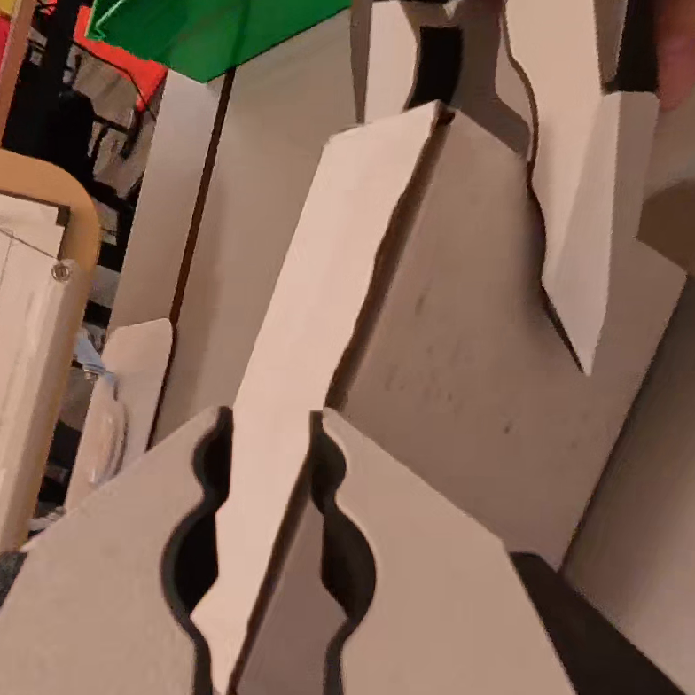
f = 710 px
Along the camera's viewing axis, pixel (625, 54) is 0.17 metres out.
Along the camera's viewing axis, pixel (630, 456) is 0.23 metres out.
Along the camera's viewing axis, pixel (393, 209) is 0.18 metres out.
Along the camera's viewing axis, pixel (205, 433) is 0.12 metres out.
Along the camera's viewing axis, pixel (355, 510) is 0.10 metres out.
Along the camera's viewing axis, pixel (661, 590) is 0.20 metres out.
